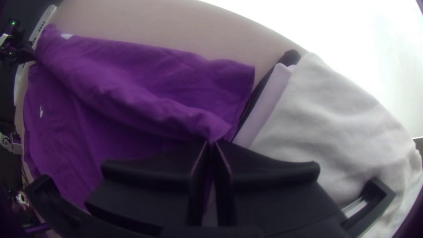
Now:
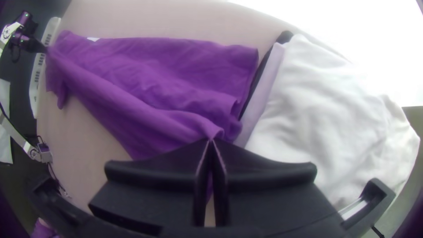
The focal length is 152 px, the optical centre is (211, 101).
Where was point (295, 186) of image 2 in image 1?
on the gripper
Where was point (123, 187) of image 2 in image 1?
on the gripper
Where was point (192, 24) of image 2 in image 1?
[175, 32]
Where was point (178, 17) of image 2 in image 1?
[160, 22]
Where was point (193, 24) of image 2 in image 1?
[176, 31]
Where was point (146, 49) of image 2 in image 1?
[115, 53]
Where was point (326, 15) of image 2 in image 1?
[335, 40]
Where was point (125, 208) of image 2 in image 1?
on the gripper
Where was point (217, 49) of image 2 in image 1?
[196, 64]
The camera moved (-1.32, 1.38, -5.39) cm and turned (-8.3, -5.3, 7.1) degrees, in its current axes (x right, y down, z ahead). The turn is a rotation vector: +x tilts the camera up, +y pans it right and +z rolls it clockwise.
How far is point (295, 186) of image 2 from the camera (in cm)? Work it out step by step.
In image 1: it moves with the camera, so can't triangulate
Depth ≈ 3.9 cm
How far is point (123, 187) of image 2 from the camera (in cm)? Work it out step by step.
In image 1: it moves with the camera, so can't triangulate
Depth ≈ 3.7 cm
